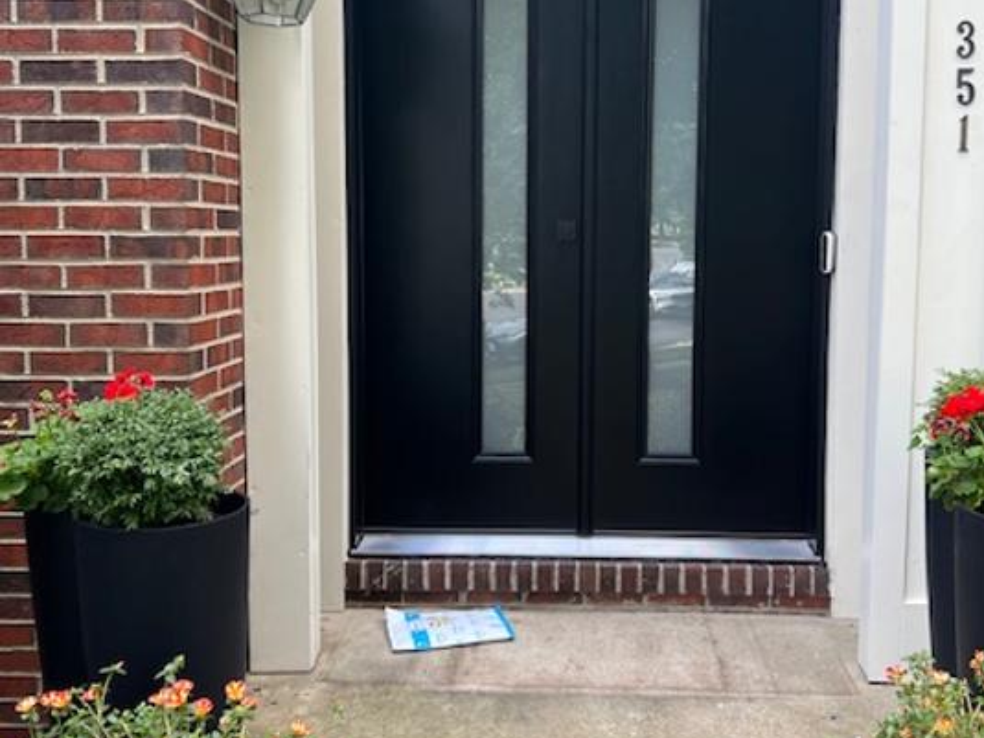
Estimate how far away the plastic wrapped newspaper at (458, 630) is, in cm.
298.8
